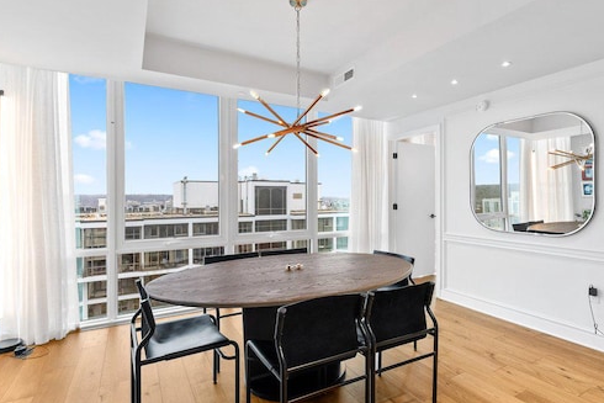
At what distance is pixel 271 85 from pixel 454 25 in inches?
77.1

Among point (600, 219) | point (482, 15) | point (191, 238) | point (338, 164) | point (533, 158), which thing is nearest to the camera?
point (482, 15)

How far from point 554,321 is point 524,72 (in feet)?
7.65

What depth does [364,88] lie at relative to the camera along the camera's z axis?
3.57 metres

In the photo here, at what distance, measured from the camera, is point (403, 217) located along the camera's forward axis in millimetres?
5104

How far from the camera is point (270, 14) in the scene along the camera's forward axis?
2711 millimetres

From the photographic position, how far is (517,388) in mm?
2243

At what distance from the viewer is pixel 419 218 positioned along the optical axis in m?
5.20

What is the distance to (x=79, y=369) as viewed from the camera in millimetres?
2679

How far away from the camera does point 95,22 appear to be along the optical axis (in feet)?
7.59

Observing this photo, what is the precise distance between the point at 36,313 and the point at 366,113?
4177mm

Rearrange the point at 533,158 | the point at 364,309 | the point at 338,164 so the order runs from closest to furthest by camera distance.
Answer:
the point at 364,309
the point at 533,158
the point at 338,164

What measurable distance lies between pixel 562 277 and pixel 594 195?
803mm

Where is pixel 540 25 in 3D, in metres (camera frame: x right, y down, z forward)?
(1.60, -1.18, 2.18)

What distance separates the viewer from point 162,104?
12.5 ft

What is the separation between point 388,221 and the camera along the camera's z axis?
506 cm

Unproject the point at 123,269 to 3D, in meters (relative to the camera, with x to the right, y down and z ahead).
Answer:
(-1.86, 0.71, 3.67)

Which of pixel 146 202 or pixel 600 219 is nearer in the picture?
pixel 600 219

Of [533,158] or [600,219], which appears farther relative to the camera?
[533,158]

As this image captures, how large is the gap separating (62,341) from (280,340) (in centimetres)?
264

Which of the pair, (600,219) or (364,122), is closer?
(600,219)

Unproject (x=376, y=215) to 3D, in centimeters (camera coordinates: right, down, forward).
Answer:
(111, 20, 494)

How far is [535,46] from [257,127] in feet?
9.67
